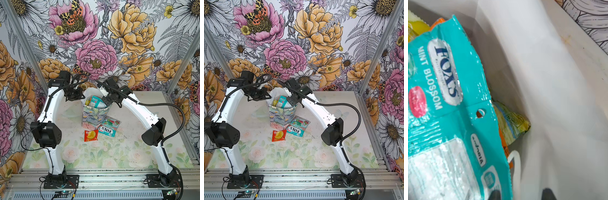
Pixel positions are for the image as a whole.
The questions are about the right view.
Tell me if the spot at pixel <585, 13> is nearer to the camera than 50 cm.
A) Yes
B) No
A) Yes

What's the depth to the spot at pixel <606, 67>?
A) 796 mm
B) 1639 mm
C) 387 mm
C) 387 mm

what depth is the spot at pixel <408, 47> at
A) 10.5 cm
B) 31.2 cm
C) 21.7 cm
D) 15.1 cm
D) 15.1 cm

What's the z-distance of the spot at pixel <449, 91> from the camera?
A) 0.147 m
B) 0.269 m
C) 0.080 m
A) 0.147 m

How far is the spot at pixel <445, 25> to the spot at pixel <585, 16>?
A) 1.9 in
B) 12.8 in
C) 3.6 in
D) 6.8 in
B) 12.8 in

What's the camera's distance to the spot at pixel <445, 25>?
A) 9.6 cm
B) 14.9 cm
B) 14.9 cm

